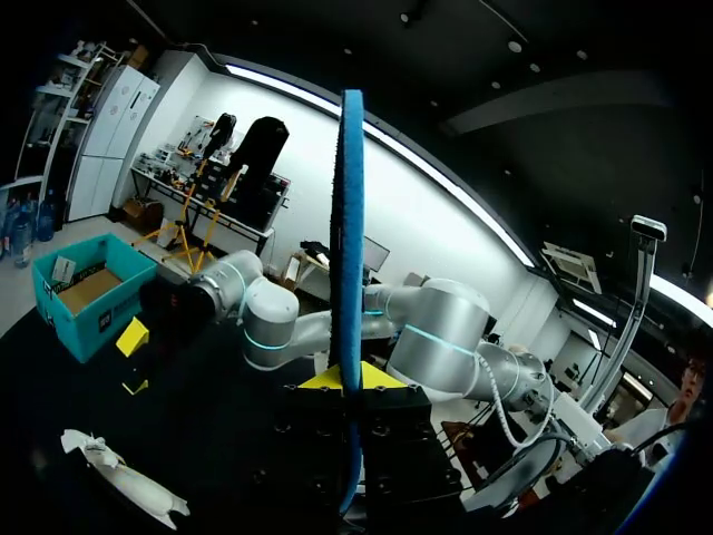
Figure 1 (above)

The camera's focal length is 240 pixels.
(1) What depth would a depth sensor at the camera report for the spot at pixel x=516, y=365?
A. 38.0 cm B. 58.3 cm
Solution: A
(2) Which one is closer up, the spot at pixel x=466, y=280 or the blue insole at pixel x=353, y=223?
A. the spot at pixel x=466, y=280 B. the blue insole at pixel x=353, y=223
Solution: B
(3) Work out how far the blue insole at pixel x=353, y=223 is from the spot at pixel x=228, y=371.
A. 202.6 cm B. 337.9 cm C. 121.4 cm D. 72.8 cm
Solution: D
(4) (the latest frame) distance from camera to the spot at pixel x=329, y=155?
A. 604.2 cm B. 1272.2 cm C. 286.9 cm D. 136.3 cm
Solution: C
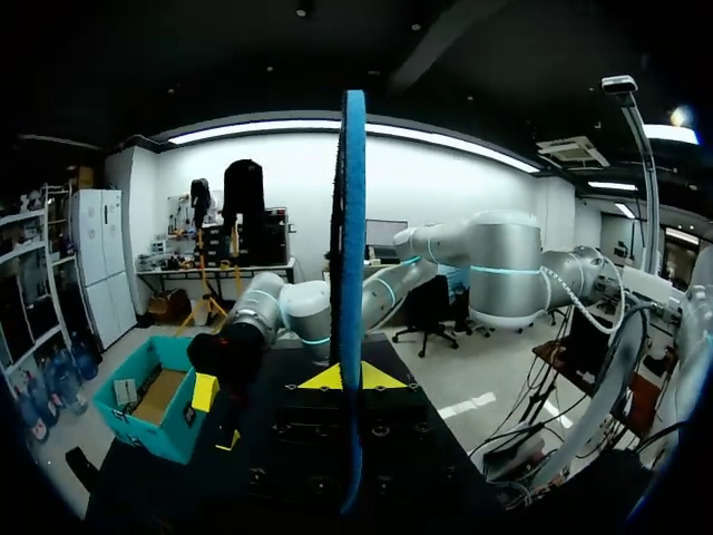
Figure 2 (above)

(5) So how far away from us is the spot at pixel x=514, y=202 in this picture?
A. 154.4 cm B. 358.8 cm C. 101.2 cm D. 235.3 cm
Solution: B
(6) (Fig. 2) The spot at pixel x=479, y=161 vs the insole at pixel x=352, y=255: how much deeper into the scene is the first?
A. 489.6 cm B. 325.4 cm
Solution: B
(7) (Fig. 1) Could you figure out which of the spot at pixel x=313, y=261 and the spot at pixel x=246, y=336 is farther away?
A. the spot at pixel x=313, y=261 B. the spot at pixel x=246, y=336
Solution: A
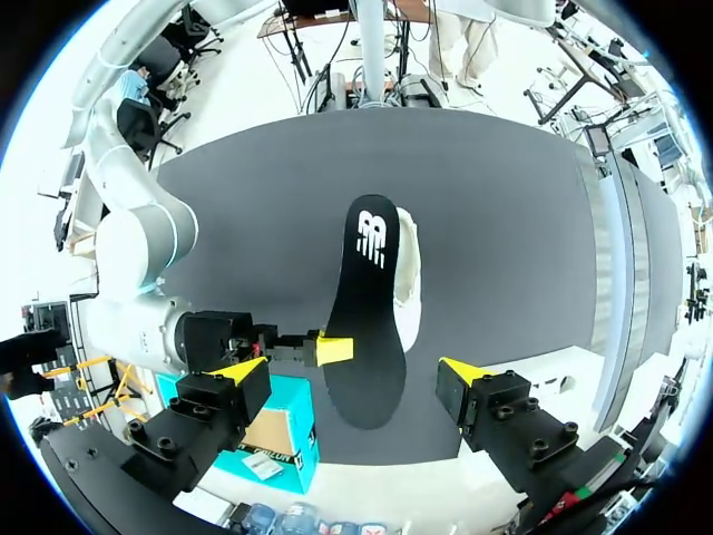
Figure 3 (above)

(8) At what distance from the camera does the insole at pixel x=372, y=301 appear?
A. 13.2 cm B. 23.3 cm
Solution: B
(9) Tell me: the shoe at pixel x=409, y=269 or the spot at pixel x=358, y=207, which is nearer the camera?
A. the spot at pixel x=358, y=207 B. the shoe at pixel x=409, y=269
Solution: A
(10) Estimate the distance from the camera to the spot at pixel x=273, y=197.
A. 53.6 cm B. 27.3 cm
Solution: A
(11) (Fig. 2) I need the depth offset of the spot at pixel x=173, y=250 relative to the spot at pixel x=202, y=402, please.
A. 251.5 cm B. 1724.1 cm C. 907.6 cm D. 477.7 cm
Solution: A
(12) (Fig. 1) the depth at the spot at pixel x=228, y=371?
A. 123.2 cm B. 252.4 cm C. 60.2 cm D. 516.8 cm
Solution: C
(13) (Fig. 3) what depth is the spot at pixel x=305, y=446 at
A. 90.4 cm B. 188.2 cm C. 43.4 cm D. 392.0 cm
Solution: C
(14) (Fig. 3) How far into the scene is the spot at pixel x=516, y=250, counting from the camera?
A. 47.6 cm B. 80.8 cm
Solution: A
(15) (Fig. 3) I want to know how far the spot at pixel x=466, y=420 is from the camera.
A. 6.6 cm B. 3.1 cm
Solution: A
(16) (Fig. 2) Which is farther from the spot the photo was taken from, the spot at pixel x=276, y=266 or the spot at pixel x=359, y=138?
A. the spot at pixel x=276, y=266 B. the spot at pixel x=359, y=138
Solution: A
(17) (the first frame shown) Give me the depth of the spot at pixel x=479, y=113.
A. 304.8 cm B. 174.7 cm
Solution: B
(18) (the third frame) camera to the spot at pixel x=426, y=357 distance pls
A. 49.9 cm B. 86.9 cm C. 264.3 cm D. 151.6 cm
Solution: A
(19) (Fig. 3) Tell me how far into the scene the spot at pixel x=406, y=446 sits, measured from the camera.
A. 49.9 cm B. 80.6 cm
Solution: A
